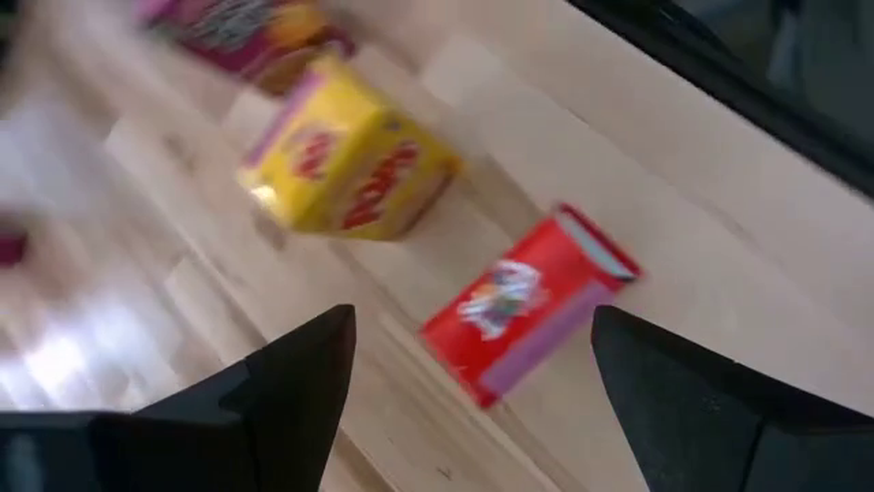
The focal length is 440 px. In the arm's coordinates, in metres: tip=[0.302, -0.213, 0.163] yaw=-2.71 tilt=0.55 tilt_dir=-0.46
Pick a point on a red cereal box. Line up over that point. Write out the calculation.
Red cereal box: at (533, 299)
Spot straight below the gripper: (518, 313)
Error right in the picture ≈ 0.005 m
Error up in the picture ≈ 0.004 m
Picture right, in the arm's axes = (cos(yaw), sin(yaw)) = (cos(-2.71), sin(-2.71)) = (-0.908, -0.418)
Picture up, in the arm's axes = (-sin(yaw), cos(yaw)) = (0.418, -0.908)
Move = error right × picture right + error up × picture up = 0.005 × (-0.908, -0.418) + 0.004 × (0.418, -0.908) = (-0.003, -0.006) m
Target = tip + move = (0.302, -0.213) + (-0.003, -0.006) = (0.299, -0.219) m
Length of the move = √((-0.003)² + (-0.006)²) = 0.007 m
Lined up before moving (within 0.02 m)? 0.007 < 0.02, so yes
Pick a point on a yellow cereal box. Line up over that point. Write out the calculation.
Yellow cereal box: at (347, 171)
Spot straight below the gripper: (518, 313)
Error right in the picture ≈ -0.075 m
Error up in the picture ≈ 0.059 m
Picture right, in the arm's axes = (cos(yaw), sin(yaw)) = (cos(-2.71), sin(-2.71)) = (-0.908, -0.418)
Picture up, in the arm's axes = (-sin(yaw), cos(yaw)) = (0.418, -0.908)
Move = error right × picture right + error up × picture up = -0.075 × (-0.908, -0.418) + 0.059 × (0.418, -0.908) = (0.093, -0.022) m
Target = tip + move = (0.302, -0.213) + (0.093, -0.022) = (0.395, -0.235) m
Length of the move = √(0.093² + (-0.022)²) = 0.096 m
Lined up before moving (within 0.02 m)? 0.096 ≥ 0.02, so no
